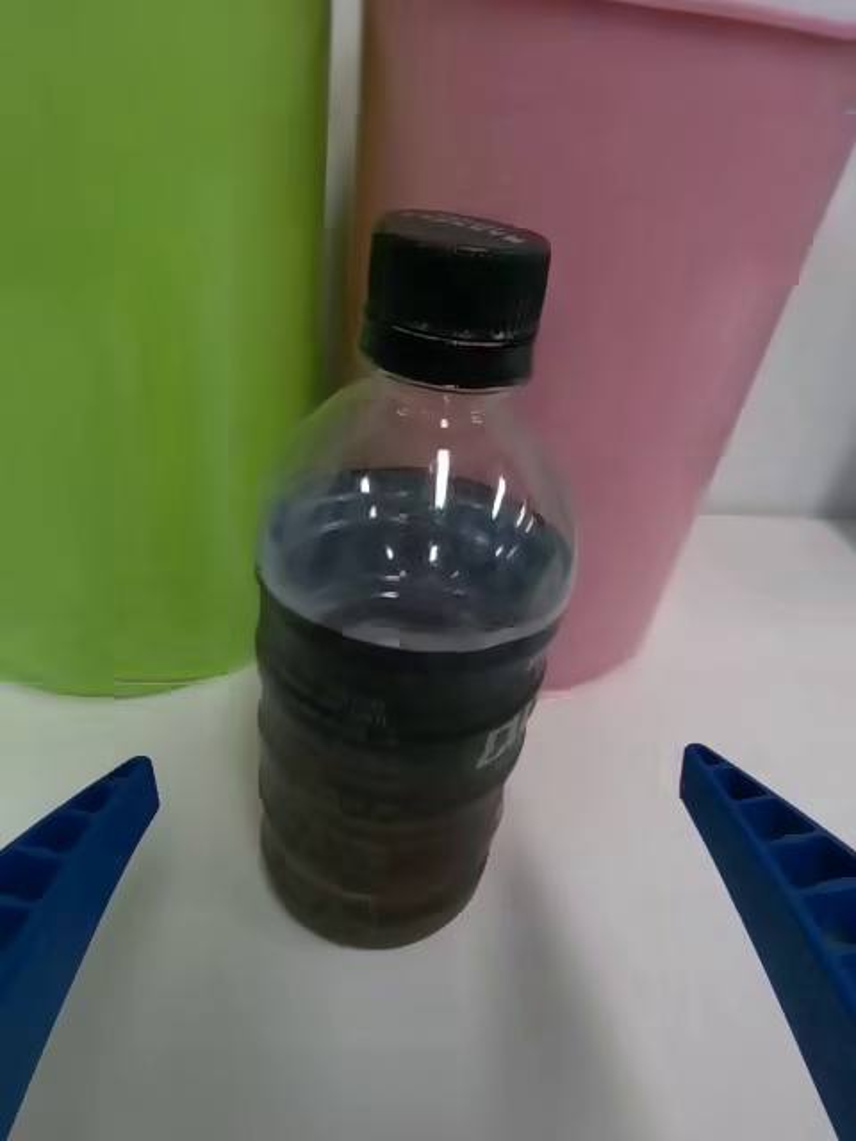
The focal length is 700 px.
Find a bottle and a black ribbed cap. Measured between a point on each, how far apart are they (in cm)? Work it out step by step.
Bottle: at (414, 576), depth ~ 12.7 cm
Black ribbed cap: at (432, 295), depth ~ 11.4 cm
Gap in the image plane ~ 4.6 cm
Depth gap = 12.7 - 11.4 = 1.3 cm
Straight-line distance = sqrt(gap in the image plane**2 + depth gap**2) = sqrt(4.6**2 + 1.3**2) = 4.8 cm
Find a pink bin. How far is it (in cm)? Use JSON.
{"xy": [676, 197], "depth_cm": 17.9}
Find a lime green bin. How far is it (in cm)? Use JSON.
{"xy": [161, 216], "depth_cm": 17.6}
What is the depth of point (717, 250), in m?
0.191
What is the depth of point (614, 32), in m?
0.157
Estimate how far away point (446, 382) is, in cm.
12.2
